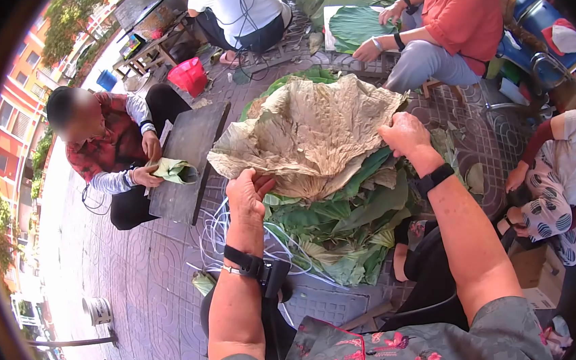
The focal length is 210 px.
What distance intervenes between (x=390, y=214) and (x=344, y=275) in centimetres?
29.5

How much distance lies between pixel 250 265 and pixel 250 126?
309 millimetres

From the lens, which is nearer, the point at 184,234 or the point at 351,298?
the point at 351,298

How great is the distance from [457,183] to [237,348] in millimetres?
410

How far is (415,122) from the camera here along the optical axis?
12.07 inches

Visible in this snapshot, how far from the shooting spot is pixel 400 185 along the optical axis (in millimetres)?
514

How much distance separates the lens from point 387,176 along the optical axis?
41.9cm

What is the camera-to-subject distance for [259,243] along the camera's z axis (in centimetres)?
33.3

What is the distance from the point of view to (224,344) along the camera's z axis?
0.23m

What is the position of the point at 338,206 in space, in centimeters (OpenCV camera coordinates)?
(10.7, 5.5, 43.2)

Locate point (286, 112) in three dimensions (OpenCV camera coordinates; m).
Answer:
(-0.004, -0.156, 0.464)

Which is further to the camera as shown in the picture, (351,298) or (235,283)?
(351,298)

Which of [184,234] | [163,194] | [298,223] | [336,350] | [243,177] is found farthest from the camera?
[184,234]

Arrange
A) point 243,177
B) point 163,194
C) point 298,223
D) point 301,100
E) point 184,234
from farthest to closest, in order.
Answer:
point 184,234 → point 163,194 → point 298,223 → point 301,100 → point 243,177

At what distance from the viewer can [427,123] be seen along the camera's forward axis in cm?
80.2

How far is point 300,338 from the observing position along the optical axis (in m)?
0.34

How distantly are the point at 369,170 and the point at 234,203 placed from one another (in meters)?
0.27

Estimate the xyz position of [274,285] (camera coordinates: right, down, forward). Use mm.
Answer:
(-25, 172, 312)

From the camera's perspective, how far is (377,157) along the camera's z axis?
401 millimetres

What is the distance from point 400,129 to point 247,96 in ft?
3.35

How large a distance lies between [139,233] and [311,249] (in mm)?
1174

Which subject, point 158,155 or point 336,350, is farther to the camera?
point 158,155

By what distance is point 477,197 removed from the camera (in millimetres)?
652
